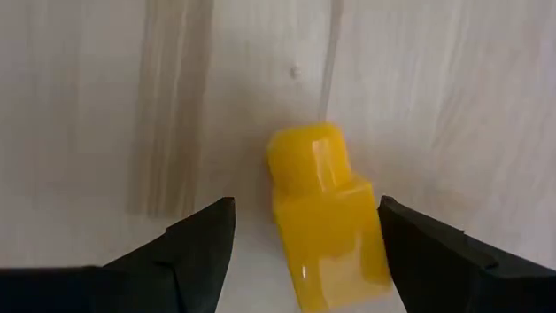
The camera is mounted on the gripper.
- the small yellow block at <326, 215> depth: 8.7 centimetres
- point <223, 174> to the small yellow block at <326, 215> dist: 4.4 centimetres
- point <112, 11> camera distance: 10.0 centimetres
